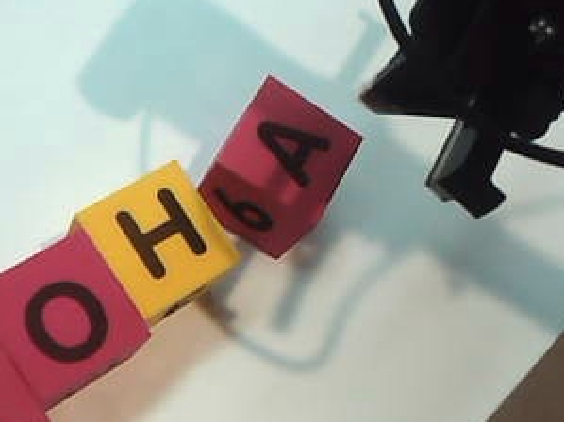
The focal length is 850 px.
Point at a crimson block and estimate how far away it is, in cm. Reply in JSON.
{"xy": [268, 183], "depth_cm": 35.7}
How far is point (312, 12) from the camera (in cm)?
45.0
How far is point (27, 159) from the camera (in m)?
0.386
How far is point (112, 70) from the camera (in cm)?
40.9
